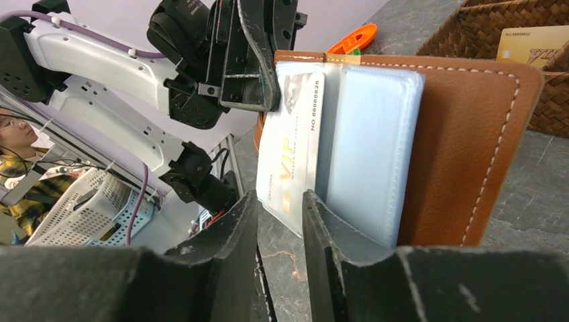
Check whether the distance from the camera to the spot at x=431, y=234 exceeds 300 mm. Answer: Nope.
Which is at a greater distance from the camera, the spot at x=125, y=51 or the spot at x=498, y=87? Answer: The spot at x=125, y=51.
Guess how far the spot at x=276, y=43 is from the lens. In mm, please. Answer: 215 mm.
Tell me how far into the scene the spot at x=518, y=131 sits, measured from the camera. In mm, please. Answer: 92 mm.
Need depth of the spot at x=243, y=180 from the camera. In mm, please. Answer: 625 mm.
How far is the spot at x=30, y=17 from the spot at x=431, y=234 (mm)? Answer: 483 mm.
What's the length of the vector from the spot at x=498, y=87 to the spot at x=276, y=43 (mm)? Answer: 156 mm.
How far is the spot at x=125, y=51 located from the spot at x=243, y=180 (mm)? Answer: 339 mm.
